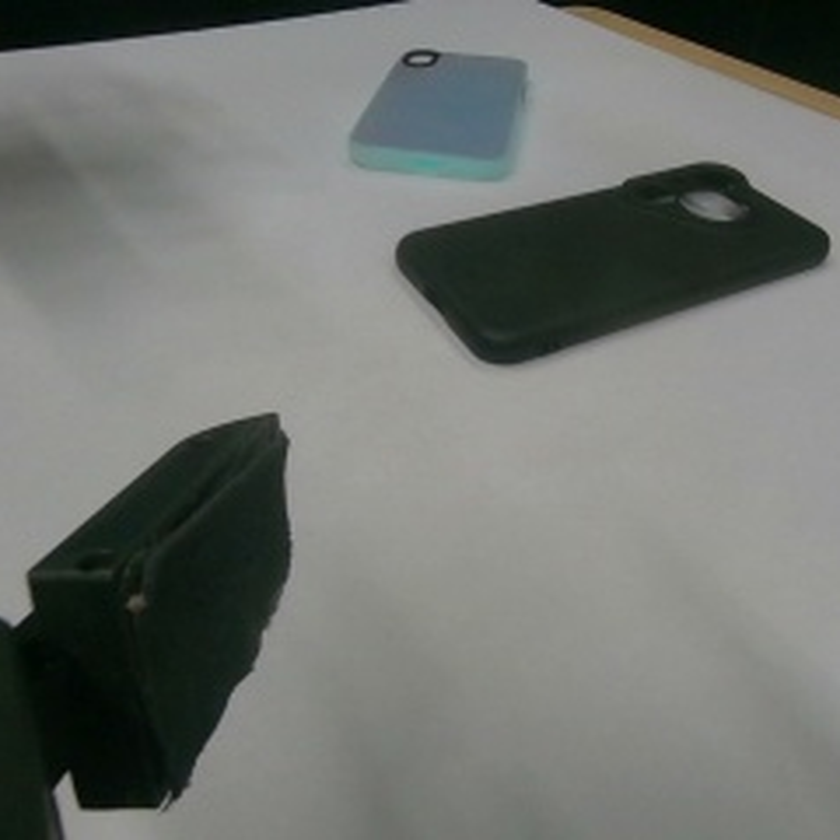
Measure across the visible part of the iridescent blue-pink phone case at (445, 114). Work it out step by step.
Real size ≈ 7.5 cm
Edges: (368, 107), (518, 122)
Apparent size = sqrt((518 - 368)^2 + (122 - 107)^2) = 151 px
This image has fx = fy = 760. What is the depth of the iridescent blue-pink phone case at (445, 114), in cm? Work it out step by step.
Distance from the camera = focal length * real size / apparent size = 760 * 7.5 / 151 = 37.7 cm
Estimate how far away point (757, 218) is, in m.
0.311
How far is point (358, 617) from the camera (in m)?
0.175
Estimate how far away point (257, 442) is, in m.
0.085
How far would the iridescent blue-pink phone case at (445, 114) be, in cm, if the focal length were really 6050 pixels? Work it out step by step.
Distance from the camera = focal length * real size / apparent size = 6050 * 7.5 / 151 = 300.5 cm
